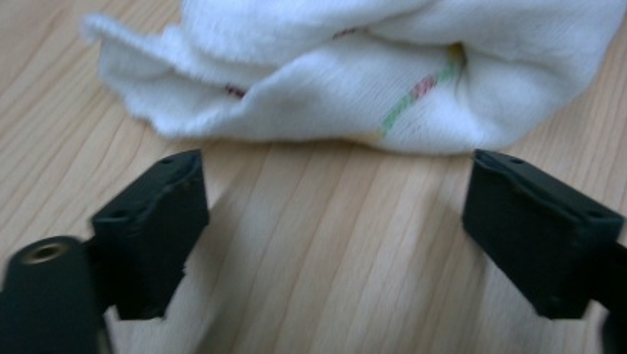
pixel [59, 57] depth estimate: 0.129 m
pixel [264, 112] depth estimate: 0.094 m
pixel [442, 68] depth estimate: 0.104 m
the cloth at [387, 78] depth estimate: 0.097 m
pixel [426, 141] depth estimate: 0.106 m
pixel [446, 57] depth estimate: 0.104 m
